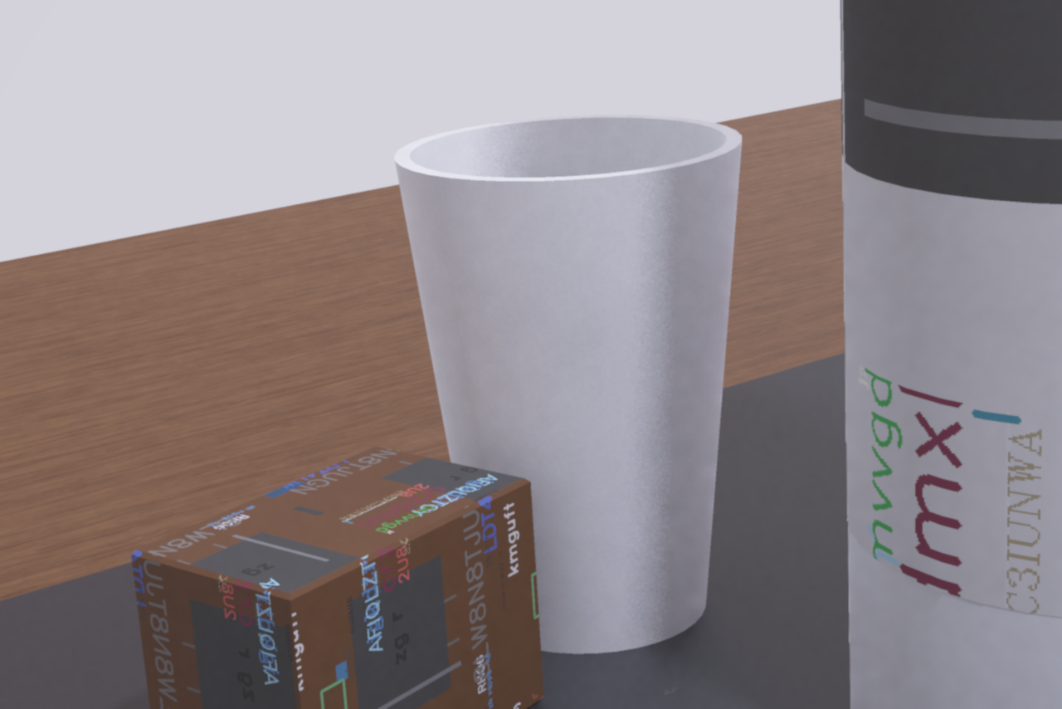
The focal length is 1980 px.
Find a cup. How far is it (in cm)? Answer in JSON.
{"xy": [586, 347], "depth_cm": 36.9}
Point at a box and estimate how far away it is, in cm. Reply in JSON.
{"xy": [350, 594], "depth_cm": 32.7}
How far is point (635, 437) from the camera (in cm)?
37.8
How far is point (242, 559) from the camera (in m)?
0.332
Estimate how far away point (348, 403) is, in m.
3.478
